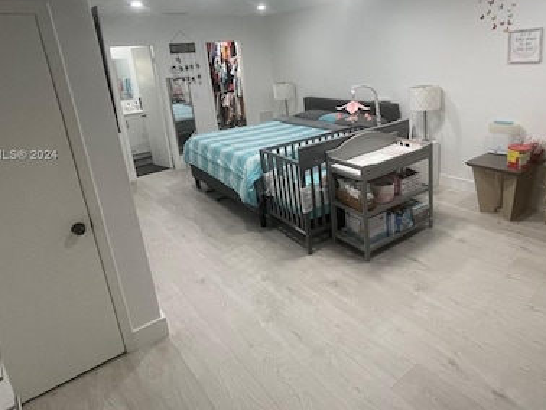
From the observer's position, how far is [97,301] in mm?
2385

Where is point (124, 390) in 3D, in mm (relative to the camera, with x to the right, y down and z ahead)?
(-761, 981, 2323)

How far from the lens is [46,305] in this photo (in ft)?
7.44

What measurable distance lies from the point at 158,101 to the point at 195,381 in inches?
192

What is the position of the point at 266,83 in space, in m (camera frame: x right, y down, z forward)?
(-0.07, -2.35, 6.81)

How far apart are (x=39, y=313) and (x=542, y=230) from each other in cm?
375

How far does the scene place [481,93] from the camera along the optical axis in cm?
347

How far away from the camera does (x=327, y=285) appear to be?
112 inches

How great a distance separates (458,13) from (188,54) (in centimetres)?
427

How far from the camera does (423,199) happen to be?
12.8 feet

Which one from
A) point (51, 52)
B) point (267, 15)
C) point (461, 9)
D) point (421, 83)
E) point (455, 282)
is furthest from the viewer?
point (267, 15)

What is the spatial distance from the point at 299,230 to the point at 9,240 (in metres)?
2.03

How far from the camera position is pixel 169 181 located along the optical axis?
5843mm

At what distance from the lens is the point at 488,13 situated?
312 centimetres

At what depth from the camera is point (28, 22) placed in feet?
5.86

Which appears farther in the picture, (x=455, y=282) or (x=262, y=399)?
(x=455, y=282)

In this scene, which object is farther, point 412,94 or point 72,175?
point 412,94

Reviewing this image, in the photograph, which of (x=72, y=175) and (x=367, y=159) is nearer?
(x=72, y=175)

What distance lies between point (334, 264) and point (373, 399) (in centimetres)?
126

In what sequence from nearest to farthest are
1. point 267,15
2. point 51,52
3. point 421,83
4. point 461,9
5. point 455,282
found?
point 51,52
point 455,282
point 461,9
point 421,83
point 267,15

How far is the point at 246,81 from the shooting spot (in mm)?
6586

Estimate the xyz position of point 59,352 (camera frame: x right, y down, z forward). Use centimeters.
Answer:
(-112, 78, 238)

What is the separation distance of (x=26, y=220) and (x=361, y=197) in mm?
2069
